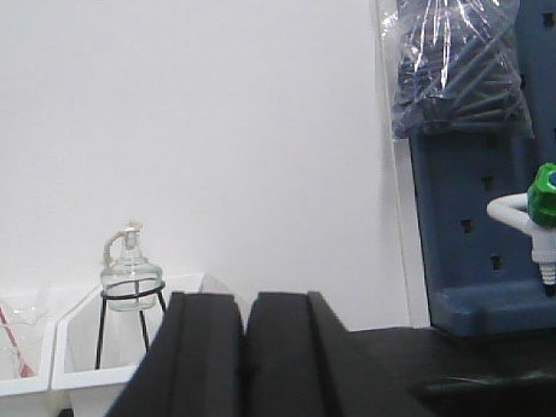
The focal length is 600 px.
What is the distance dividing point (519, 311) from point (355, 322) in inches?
8.82

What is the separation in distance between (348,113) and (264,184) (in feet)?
0.526

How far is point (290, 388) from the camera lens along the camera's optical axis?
89mm

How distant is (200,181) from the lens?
87.2 centimetres

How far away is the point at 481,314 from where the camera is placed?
0.781 metres

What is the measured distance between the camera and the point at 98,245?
879 millimetres

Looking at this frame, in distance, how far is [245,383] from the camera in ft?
0.293

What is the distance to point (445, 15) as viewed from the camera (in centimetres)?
80.2

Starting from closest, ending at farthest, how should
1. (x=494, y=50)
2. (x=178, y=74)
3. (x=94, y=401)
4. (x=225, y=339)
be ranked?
(x=225, y=339) → (x=94, y=401) → (x=494, y=50) → (x=178, y=74)

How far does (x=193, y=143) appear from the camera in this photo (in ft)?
2.837

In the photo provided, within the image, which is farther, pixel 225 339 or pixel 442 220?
pixel 442 220

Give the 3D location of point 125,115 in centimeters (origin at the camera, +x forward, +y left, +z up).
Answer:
(85.7, 22.2, 13.5)

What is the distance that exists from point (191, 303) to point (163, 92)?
2.572 ft

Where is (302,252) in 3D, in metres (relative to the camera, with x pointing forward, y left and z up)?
(0.887, -0.036, -0.064)

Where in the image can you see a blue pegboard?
[491, 221]

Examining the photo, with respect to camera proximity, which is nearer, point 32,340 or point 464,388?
point 464,388

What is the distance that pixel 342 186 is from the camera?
2.883 feet

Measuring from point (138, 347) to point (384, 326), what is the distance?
35.6 cm
